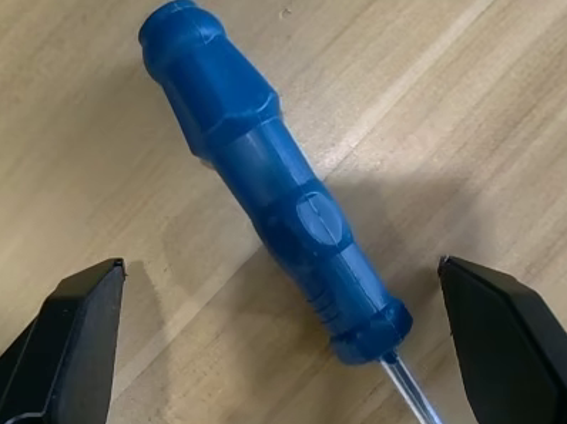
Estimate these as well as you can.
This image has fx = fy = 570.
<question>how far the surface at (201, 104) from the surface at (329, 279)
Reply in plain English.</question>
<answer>Straight line: 5 centimetres.</answer>
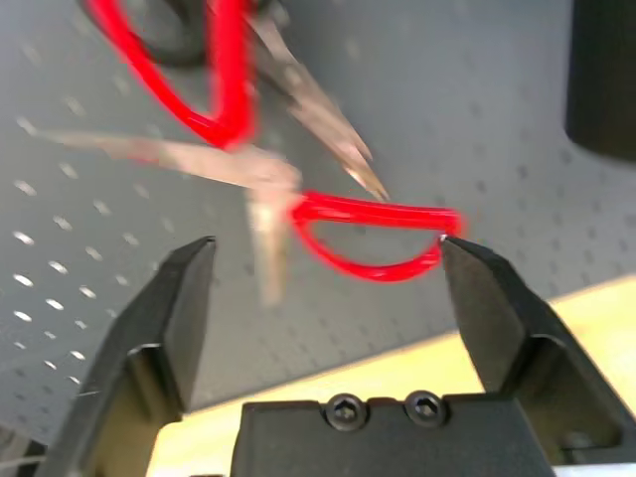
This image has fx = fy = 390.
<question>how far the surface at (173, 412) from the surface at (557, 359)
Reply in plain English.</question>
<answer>Straight line: 8 centimetres.</answer>
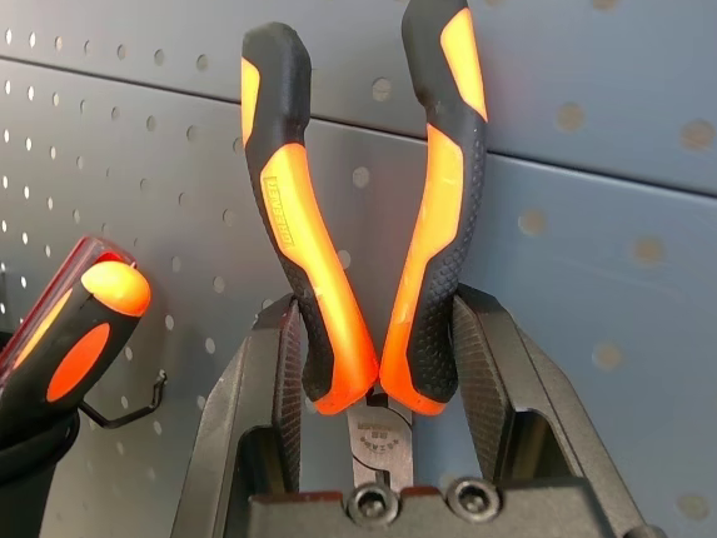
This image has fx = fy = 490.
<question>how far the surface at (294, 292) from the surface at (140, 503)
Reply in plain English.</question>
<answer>Straight line: 17 centimetres.</answer>
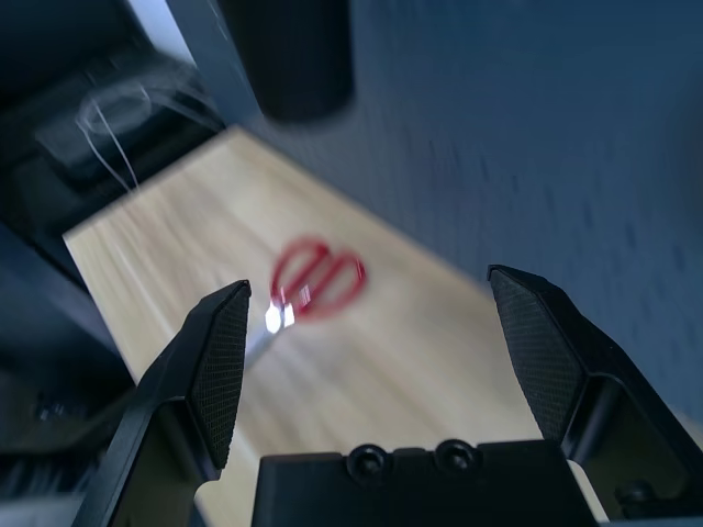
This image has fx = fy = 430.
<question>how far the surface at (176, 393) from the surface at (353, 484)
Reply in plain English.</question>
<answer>Straight line: 4 centimetres.</answer>
